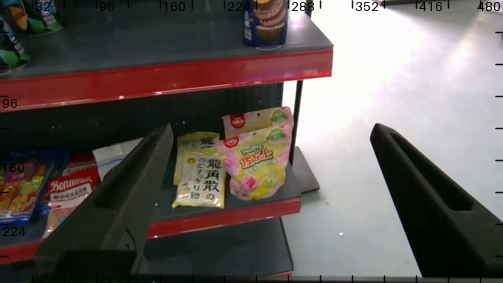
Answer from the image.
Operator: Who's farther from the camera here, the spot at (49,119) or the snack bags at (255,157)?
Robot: the spot at (49,119)
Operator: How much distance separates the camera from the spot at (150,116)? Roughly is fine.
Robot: 81 cm
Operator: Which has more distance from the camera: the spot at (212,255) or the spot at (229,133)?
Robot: the spot at (212,255)
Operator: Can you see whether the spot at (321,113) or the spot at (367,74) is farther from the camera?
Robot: the spot at (367,74)
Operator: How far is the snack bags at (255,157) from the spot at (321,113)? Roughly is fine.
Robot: 134 cm
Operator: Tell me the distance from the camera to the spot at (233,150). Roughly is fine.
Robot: 61 cm
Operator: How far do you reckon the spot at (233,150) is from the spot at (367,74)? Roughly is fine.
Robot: 196 cm
